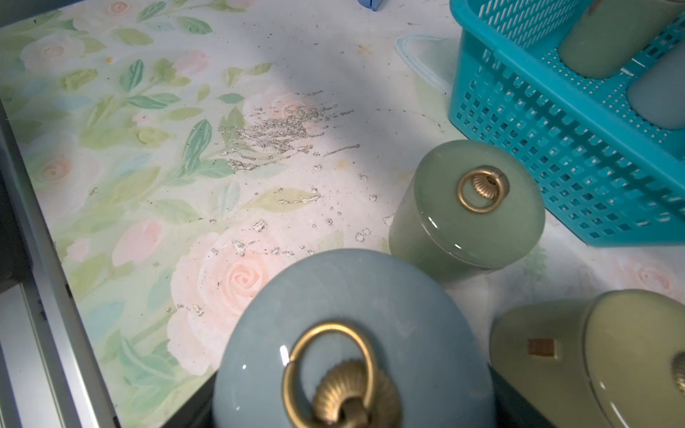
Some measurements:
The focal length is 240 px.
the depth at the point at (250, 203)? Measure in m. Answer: 0.228m
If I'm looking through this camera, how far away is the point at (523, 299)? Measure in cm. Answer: 21.0cm
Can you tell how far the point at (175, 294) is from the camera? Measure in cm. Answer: 19.6cm
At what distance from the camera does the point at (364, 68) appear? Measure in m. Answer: 0.304m
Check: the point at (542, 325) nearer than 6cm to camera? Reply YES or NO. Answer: NO
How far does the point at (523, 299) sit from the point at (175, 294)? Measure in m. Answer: 0.295m
